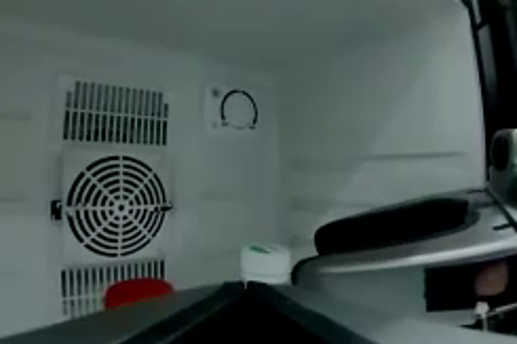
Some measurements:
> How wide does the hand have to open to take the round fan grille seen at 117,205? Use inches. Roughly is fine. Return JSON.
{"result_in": 3}
